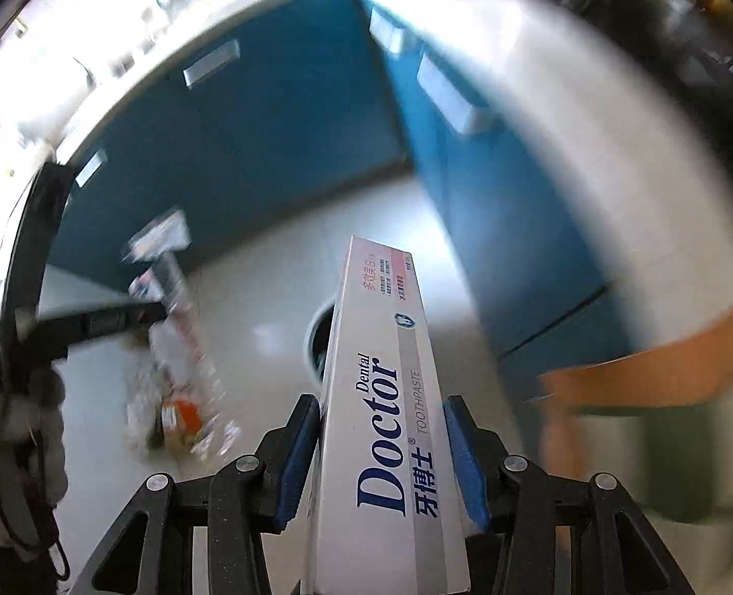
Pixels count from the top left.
The distance between the lens and the spot at (583, 157) is 12 cm.
Straight-line distance, the spot at (289, 462) to the spot at (583, 157): 18 cm.
Of the spot at (366, 518) and the spot at (203, 322), the one farther from the camera is the spot at (203, 322).
From where the picture was taken, the spot at (431, 229) is about 94 cm away.
The spot at (289, 462) lies at roughly 8 cm from the camera.
